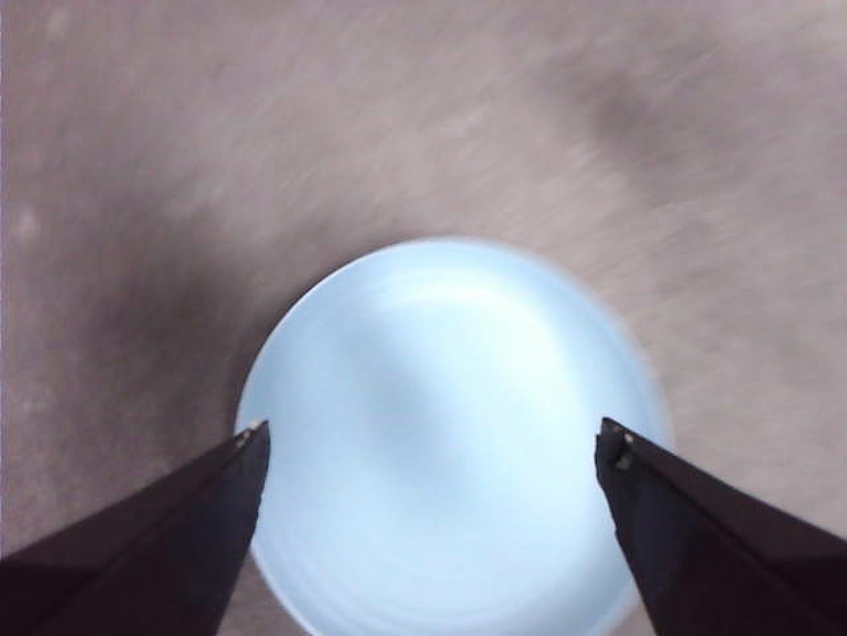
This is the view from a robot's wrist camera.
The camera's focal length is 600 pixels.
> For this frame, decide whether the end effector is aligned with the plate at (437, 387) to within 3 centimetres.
no
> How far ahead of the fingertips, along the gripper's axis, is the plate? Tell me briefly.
15.8 centimetres forward.
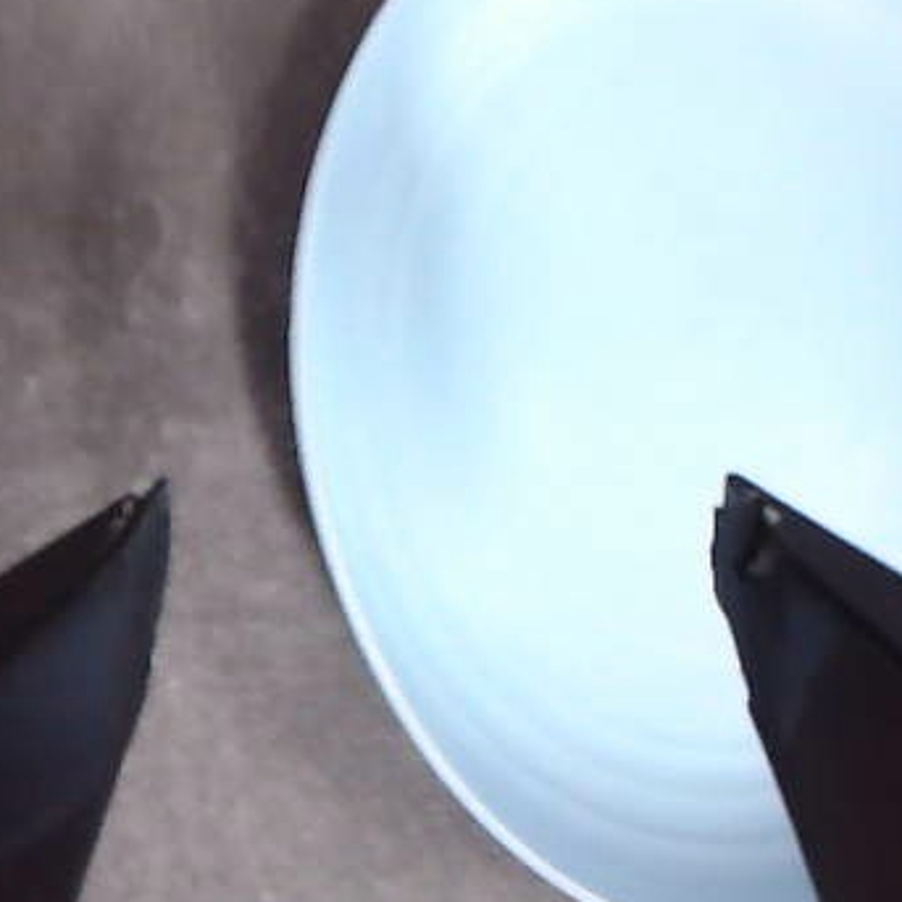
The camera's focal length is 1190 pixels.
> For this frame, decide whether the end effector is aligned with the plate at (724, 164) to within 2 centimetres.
no
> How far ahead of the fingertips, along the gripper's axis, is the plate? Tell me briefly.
12.4 centimetres forward.
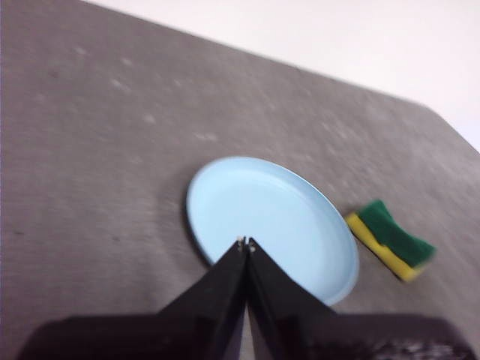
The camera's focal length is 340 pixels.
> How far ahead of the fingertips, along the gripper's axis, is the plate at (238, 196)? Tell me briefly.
25.8 centimetres forward.
